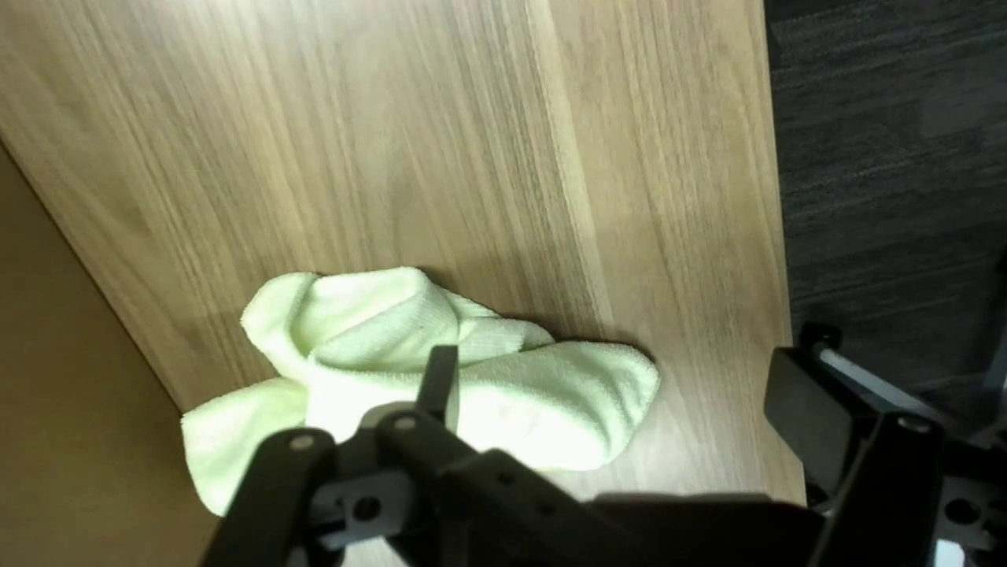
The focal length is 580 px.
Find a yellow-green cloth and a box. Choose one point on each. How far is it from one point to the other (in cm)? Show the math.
Yellow-green cloth: pixel (536, 425), depth ≈ 31.9 cm
Box: pixel (79, 378), depth ≈ 32.2 cm
Offset in the image plane ≈ 25.5 cm
Depth offset = 32.2 - 31.9 = 0.3 cm
Distance = √(offset in the image plane² + depth offset²) = √(25.5² + 0.3²) = 25.5 cm
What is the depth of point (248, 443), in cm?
33.2
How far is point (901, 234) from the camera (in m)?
1.108
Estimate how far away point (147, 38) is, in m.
0.305
